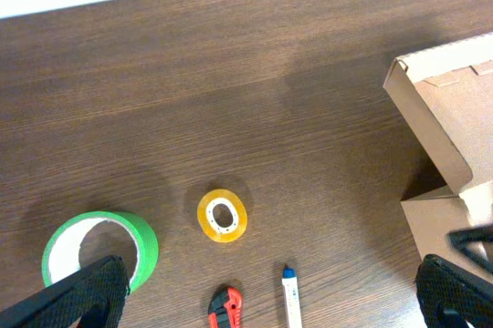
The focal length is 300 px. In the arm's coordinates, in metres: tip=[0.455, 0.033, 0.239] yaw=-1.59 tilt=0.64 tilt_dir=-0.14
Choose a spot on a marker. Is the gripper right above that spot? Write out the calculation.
Marker: pixel (289, 279)
Spot straight below the gripper: (253, 233)
Gap right in the picture ≈ 0.041 m
Gap up in the picture ≈ -0.048 m
Picture right, in the arm's axes = (cos(yaw), sin(yaw)) = (cos(-1.59), sin(-1.59)) = (-0.019, -1.000)
Picture up, in the arm's axes = (-sin(yaw), cos(yaw)) = (1.000, -0.019)
Move = gap right × picture right + gap up × picture up = 0.041 × (-0.019, -1.000) + (-0.048) × (1.000, -0.019) = (-0.049, -0.040) m
Target = tip + move = (0.455, 0.033) + (-0.049, -0.040) = (0.406, -0.007) m
Length of the move = √((-0.049)² + (-0.040)²) = 0.063 m
Lined up (within 0.02 m)? 0.063 ≥ 0.02, so no
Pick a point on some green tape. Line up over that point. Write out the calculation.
Green tape: pixel (60, 260)
Spot straight below the gripper: (253, 233)
Gap right in the picture ≈ -0.184 m
Gap up in the picture ≈ -0.026 m
Picture right, in the arm's axes = (cos(yaw), sin(yaw)) = (cos(-1.59), sin(-1.59)) = (-0.019, -1.000)
Picture up, in the arm's axes = (-sin(yaw), cos(yaw)) = (1.000, -0.019)
Move = gap right × picture right + gap up × picture up = -0.184 × (-0.019, -1.000) + (-0.026) × (1.000, -0.019) = (-0.023, 0.184) m
Target = tip + move = (0.455, 0.033) + (-0.023, 0.184) = (0.432, 0.217) m
Length of the move = √((-0.023)² + 0.184²) = 0.185 m
Already lined up (within 0.02 m)? 0.185 ≥ 0.02, so no
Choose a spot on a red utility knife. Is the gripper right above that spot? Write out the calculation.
Red utility knife: pixel (225, 309)
Spot straight below the gripper: (253, 233)
Gap right in the picture ≈ -0.027 m
Gap up in the picture ≈ -0.080 m
Picture right, in the arm's axes = (cos(yaw), sin(yaw)) = (cos(-1.59), sin(-1.59)) = (-0.019, -1.000)
Picture up, in the arm's axes = (-sin(yaw), cos(yaw)) = (1.000, -0.019)
Move = gap right × picture right + gap up × picture up = -0.027 × (-0.019, -1.000) + (-0.080) × (1.000, -0.019) = (-0.079, 0.029) m
Target = tip + move = (0.455, 0.033) + (-0.079, 0.029) = (0.376, 0.062) m
Length of the move = √((-0.079)² + 0.029²) = 0.084 m
Lined up (within 0.02 m)? 0.084 ≥ 0.02, so no
